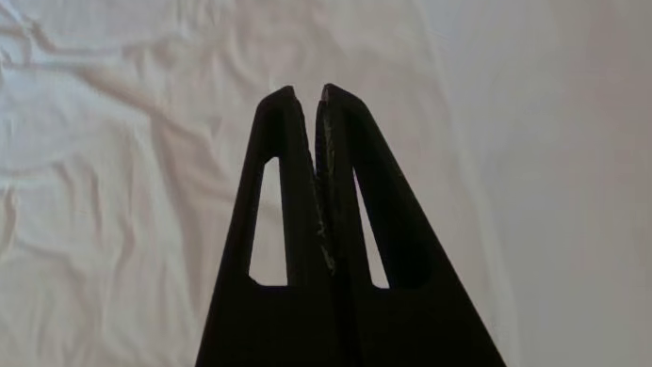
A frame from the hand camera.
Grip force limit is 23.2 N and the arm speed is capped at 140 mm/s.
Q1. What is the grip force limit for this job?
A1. 23.2 N

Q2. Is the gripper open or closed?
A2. The gripper is closed or very nearly closed, with only a slight gap at the tips.

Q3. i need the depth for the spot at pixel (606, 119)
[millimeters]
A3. about 367 mm

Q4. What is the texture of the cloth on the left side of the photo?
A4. wrinkled and creased

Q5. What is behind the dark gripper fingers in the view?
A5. pale, whitish fabric

